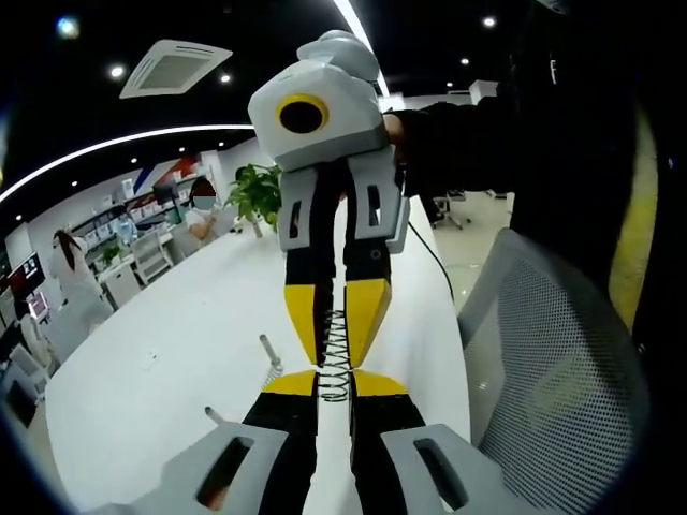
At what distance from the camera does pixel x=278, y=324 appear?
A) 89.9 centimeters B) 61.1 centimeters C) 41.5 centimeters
C
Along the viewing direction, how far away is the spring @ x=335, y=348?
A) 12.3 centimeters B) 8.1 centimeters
A
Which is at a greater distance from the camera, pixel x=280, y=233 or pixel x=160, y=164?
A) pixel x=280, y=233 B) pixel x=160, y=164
B
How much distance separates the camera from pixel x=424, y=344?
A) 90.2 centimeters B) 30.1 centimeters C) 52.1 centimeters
B
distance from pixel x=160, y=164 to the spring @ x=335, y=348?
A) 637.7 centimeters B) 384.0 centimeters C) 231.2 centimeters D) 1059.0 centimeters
A
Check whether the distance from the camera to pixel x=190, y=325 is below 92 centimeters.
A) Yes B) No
A
